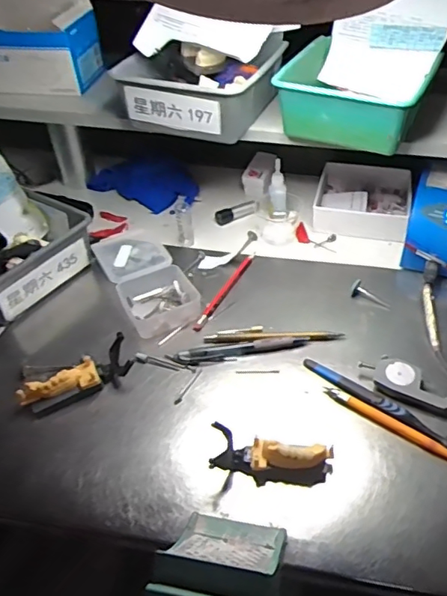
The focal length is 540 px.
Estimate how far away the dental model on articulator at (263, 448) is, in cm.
45.0
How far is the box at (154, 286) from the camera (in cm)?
62.2
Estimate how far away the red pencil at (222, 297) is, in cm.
63.4
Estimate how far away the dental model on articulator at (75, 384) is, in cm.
51.8
